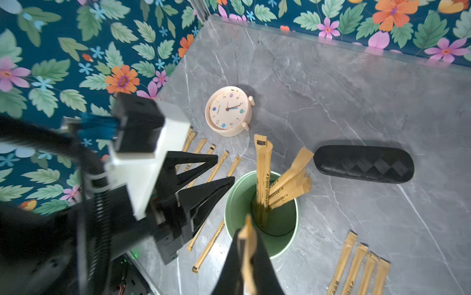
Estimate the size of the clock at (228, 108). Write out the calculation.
Physical size ≈ 13.1 cm
Edges: (223, 135), (234, 86)
Apparent size = √((234 − 223)² + (135 − 86)²) = 50 px
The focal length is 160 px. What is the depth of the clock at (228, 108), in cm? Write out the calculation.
Depth = focal length × physical size ÷ apparent size = 160 × 13.1 ÷ 50 = 41.9 cm
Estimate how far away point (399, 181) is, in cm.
28.5
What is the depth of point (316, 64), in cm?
43.4
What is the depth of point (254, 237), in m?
0.082
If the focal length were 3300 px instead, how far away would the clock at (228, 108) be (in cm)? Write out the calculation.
Depth = focal length × physical size ÷ apparent size = 3300 × 13.1 ÷ 50 = 864.6 cm
